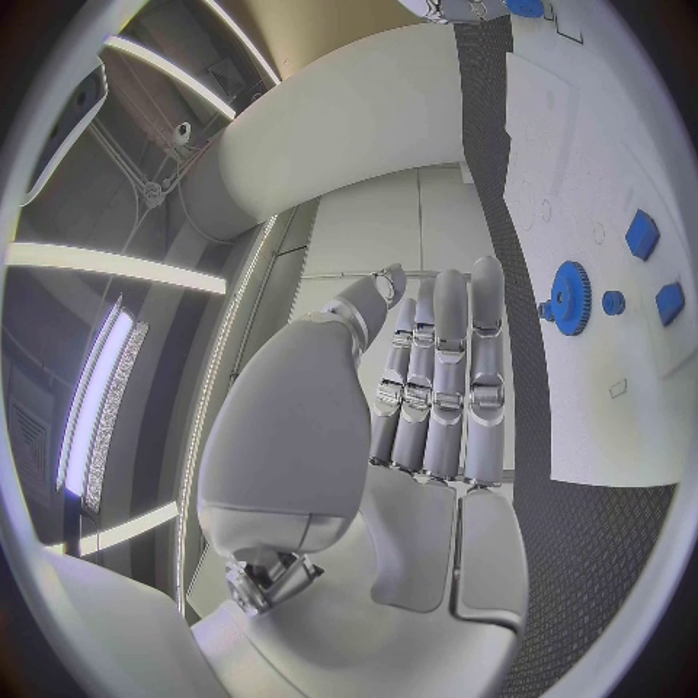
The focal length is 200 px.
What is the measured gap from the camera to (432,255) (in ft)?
3.58

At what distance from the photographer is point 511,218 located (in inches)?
9.81

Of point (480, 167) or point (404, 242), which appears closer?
point (480, 167)

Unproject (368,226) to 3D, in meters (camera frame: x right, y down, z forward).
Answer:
(0.114, -0.721, 1.320)

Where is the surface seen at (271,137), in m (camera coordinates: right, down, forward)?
(-0.545, -1.141, 0.962)

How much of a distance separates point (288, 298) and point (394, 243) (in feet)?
3.15

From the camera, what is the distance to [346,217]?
4.684 ft

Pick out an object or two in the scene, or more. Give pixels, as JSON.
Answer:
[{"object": "gear", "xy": [567, 298]}]

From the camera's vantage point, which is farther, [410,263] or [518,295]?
[410,263]

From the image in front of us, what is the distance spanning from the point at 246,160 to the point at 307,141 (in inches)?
18.95

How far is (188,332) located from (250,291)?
67.1 cm

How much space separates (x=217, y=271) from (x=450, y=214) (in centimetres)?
195.7

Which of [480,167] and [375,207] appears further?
[375,207]

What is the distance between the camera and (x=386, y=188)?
1394 millimetres

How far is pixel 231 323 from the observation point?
148.3cm

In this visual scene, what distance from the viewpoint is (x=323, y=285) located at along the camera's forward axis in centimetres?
128.9

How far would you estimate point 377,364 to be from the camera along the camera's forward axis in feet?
3.29

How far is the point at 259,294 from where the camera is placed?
1803mm
